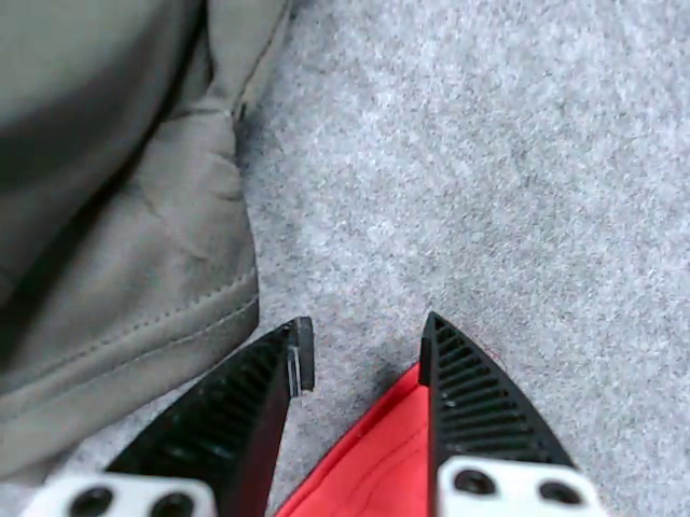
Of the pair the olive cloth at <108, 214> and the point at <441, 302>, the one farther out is the point at <441, 302>.
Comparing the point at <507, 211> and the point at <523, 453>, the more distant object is the point at <507, 211>.
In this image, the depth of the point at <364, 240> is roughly 142 mm.
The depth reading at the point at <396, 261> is 145 mm.
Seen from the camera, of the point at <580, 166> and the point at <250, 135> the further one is the point at <580, 166>.
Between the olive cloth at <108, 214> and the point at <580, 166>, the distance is 140 mm.
